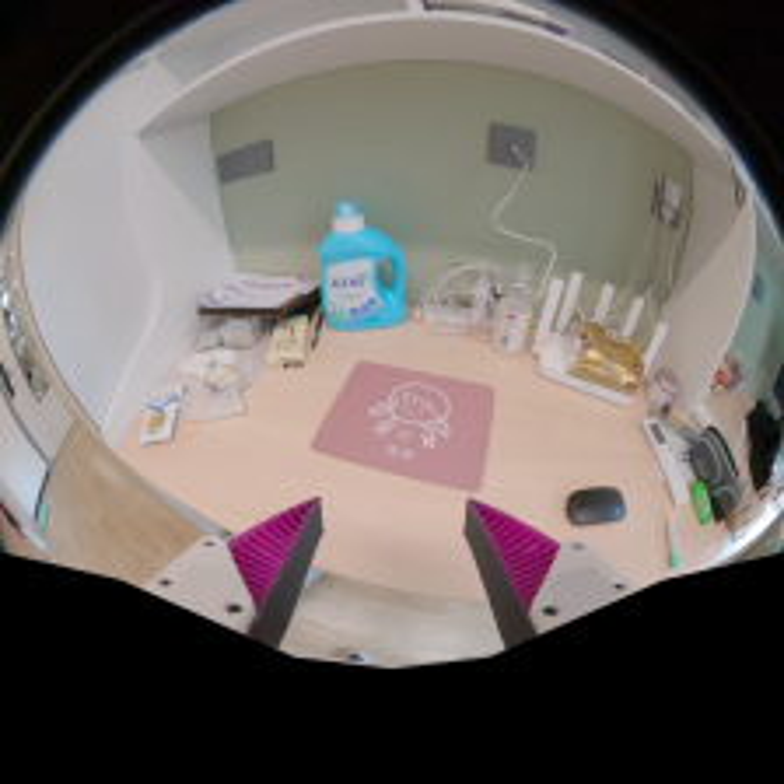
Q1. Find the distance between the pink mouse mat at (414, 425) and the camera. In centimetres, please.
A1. 48.2 cm.

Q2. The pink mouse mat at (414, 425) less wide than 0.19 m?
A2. No.

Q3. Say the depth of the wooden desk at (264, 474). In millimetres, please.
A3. 425 mm.

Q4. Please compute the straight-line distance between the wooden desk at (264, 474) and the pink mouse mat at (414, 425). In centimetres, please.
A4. 24.8 cm.

